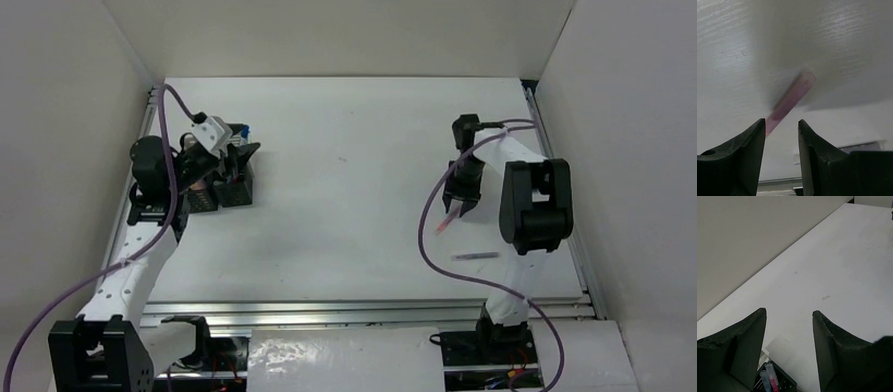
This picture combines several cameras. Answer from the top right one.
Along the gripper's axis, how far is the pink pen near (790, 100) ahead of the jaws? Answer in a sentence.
Moving straight along its axis, the tool tip reaches the level of the pink pen near (790, 100) after 1.2 centimeters.
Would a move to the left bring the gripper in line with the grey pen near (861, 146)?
no
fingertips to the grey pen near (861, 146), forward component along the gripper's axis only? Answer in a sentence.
To be level with the grey pen near (861, 146), the gripper must still advance 1.3 centimeters.
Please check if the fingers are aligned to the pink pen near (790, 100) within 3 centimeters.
yes
